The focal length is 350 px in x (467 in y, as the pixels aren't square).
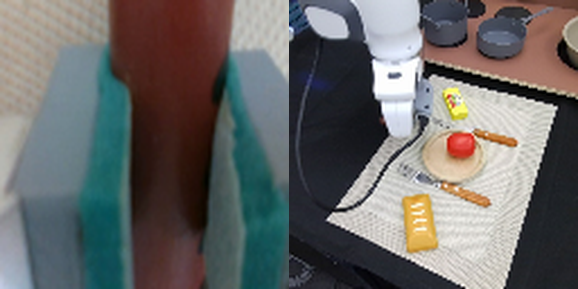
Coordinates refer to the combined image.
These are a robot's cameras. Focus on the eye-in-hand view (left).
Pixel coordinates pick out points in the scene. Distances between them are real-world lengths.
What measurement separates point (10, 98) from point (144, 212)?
50mm

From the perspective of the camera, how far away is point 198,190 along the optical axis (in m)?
0.066

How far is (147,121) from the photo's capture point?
0.061 meters

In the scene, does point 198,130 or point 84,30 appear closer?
point 198,130

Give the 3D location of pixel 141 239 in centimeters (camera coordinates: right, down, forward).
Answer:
(-0.1, 1.4, 6.8)

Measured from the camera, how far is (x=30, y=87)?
0.306 feet

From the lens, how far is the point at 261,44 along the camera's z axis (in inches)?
3.41

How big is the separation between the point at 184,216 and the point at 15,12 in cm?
5.7

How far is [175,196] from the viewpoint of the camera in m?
0.065

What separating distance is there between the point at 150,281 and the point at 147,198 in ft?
0.049

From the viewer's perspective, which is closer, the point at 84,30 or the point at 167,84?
the point at 167,84

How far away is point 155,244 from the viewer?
0.225 ft

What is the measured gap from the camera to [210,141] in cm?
6.4

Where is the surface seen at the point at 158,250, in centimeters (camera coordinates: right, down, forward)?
(0.3, 1.6, 6.9)

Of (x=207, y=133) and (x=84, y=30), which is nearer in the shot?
(x=207, y=133)

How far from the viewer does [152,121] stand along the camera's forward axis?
6.0 cm
